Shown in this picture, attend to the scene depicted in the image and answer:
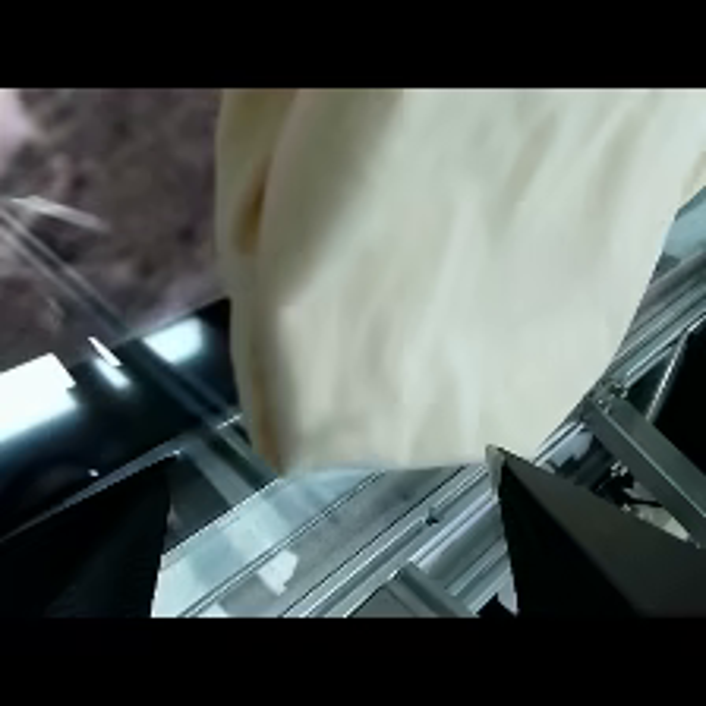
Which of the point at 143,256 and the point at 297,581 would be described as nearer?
the point at 143,256

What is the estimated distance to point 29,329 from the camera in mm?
190

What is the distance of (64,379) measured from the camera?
0.674 feet

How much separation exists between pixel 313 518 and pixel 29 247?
19.6cm

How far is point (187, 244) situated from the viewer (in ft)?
0.691

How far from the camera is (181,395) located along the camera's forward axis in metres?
0.241

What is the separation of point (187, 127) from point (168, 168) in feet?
0.037

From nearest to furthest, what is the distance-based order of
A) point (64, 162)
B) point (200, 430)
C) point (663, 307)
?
point (64, 162), point (200, 430), point (663, 307)

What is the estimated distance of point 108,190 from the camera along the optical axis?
0.185 meters

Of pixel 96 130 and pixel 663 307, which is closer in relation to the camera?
pixel 96 130

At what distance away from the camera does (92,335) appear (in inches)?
8.05

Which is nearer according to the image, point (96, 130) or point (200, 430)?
point (96, 130)

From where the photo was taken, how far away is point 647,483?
0.429 meters

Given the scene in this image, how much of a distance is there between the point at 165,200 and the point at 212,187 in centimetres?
1.5

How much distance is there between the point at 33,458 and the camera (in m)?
0.212

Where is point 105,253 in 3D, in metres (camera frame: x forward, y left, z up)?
(0.194, 0.057, 0.029)

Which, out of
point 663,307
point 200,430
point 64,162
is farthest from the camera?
point 663,307

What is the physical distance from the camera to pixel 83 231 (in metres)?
0.186

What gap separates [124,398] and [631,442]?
0.321 m

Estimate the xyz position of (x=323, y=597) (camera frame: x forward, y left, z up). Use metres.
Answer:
(0.343, 0.003, -0.105)

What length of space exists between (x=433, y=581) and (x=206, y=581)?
4.45 inches

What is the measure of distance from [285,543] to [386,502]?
0.198ft

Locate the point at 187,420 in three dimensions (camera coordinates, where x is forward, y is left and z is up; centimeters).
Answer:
(24.9, 4.7, -1.8)
